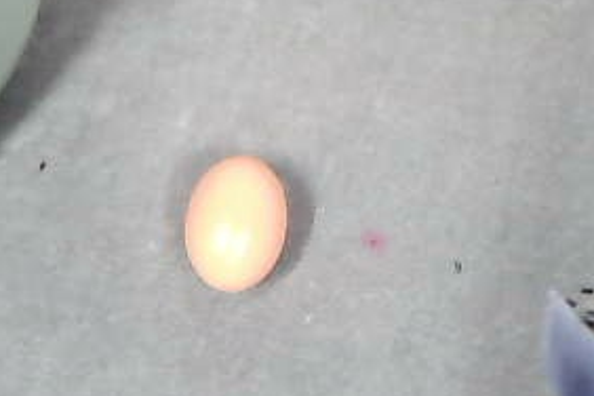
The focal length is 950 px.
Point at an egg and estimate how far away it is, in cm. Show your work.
Pixel: (236, 222)
Endpoints: (236, 154), (236, 291)
Size in pixels = 291 − 154 = 137 px
Physical size ≈ 5.8 cm
Depth = focal length × physical size ÷ size in pixels = 950 × 5.8 ÷ 137 = 40.2 cm
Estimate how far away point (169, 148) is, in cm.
44.4
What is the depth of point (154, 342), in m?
0.402
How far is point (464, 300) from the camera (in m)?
0.398
